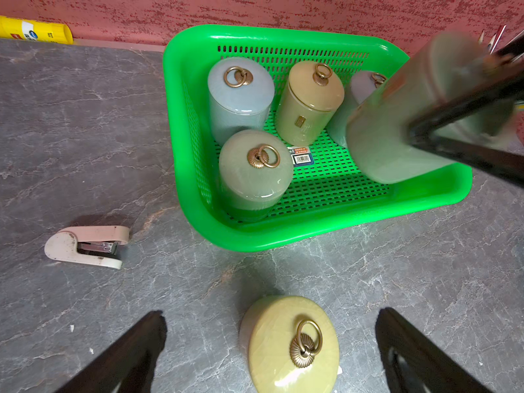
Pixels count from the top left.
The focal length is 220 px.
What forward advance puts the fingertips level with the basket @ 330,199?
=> 0.238 m.
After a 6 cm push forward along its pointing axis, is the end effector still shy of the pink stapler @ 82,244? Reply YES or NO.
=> YES.
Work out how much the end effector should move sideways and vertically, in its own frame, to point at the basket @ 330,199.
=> Right 0.093 m / down 0.072 m.
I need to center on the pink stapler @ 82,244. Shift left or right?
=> Left.
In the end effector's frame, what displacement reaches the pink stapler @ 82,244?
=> Left 0.194 m / down 0.057 m / forward 0.119 m.
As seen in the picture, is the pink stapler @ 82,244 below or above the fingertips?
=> Above.
